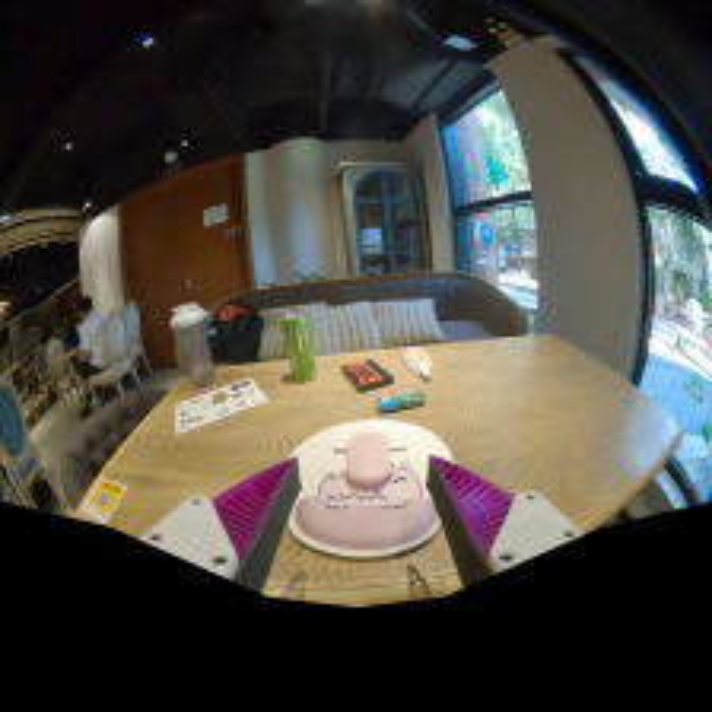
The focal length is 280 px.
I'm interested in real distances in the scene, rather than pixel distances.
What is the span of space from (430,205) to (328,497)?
2880mm

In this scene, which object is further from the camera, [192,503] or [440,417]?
[440,417]

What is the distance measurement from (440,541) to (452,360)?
486mm

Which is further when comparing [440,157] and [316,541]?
[440,157]

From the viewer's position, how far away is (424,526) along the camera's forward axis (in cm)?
24.1

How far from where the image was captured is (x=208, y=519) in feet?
0.263

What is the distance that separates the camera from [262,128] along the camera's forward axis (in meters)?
2.123

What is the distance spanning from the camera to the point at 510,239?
1674 mm

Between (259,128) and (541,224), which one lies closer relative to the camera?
(541,224)

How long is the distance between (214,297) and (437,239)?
2.573m

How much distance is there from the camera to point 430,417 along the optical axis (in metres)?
0.449

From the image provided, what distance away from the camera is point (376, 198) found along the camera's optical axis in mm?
2514

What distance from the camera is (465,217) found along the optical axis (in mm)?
2158

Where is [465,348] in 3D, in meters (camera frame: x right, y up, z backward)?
(0.298, 0.020, -0.721)

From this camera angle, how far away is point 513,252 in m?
1.682

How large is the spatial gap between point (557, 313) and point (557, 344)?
0.642 m

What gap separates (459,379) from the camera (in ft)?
1.838

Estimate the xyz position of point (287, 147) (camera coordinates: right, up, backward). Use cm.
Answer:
(-79.0, 238.1, -244.5)

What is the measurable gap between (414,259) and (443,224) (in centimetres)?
58.0

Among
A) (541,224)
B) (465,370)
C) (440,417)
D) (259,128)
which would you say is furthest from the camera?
(259,128)

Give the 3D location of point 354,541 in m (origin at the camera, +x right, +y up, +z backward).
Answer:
(-0.002, -0.187, -0.234)

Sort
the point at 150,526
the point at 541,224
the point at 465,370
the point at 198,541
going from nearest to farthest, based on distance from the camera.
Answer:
the point at 198,541 → the point at 150,526 → the point at 465,370 → the point at 541,224

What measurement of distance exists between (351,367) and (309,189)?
2.831 metres
